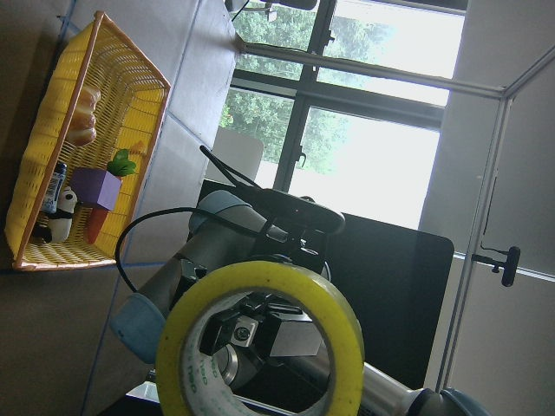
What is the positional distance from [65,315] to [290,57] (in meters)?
1.042

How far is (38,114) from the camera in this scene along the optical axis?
1.978ft

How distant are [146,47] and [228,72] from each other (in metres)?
0.573

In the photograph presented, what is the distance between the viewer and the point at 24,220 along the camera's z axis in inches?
22.05

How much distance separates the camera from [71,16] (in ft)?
2.060

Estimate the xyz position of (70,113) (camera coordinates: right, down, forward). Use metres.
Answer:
(-0.297, -0.138, 0.578)

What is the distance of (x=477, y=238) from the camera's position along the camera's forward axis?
1.284 m

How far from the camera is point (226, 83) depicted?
140.9cm

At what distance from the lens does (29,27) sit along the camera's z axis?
0.556 metres

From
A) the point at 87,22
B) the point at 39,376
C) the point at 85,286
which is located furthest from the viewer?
the point at 85,286

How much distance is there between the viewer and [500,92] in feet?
4.359

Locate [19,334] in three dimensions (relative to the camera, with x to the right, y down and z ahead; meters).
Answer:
(-0.439, 0.210, 0.681)

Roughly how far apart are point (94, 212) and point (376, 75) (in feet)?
3.268

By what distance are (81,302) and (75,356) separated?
0.129 metres

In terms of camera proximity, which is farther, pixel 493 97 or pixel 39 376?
pixel 493 97

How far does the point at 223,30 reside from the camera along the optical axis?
1.266 metres

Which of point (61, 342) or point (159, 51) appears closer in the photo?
point (61, 342)

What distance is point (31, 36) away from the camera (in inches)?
22.17

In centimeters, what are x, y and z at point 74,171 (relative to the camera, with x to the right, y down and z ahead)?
(-35.9, -6.9, 71.1)

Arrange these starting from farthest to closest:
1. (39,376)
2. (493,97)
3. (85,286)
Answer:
1. (493,97)
2. (85,286)
3. (39,376)

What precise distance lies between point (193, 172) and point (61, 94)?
2.337ft

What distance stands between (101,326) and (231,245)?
26.03 inches

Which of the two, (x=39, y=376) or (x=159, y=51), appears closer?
(x=39, y=376)
